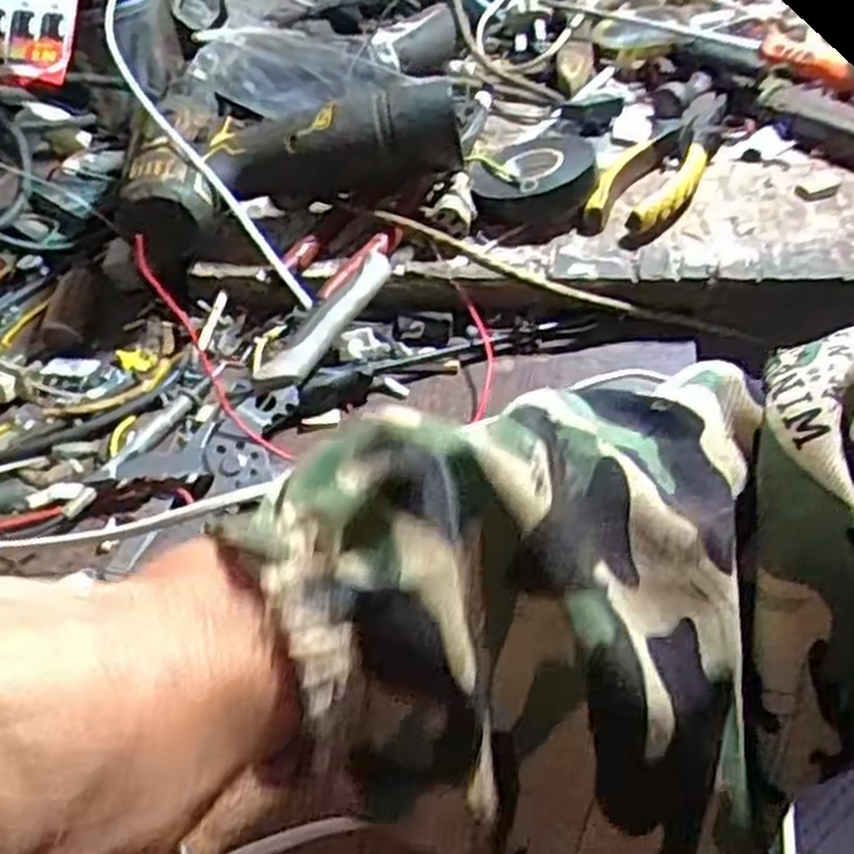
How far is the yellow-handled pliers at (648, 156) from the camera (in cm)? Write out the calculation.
Opposite edges: (578, 232), (727, 99)
Real size across the view ≈ 12.5 cm
Apparent size = √((727 - 578)² + (232 - 99)²) = 200 px
Focal length ≈ 910 px
Distance = focal length · real size / apparent size = 910 · 12.5 / 200 = 56.9 cm
